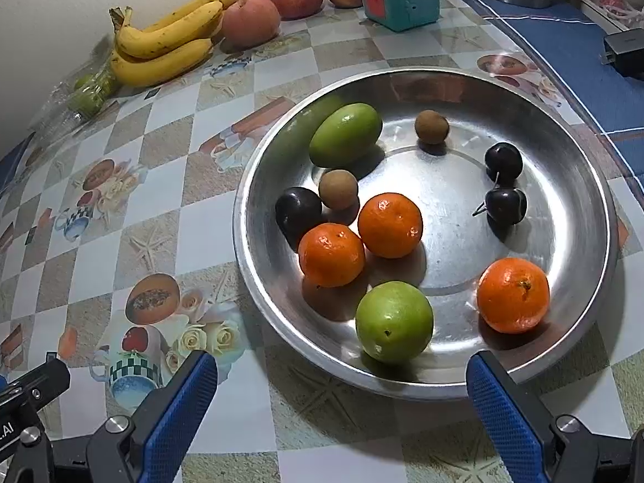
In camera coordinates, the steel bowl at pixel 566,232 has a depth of 181 millimetres.
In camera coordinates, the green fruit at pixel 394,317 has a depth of 138 millimetres.
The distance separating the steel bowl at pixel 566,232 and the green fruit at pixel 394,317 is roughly 136 millimetres.
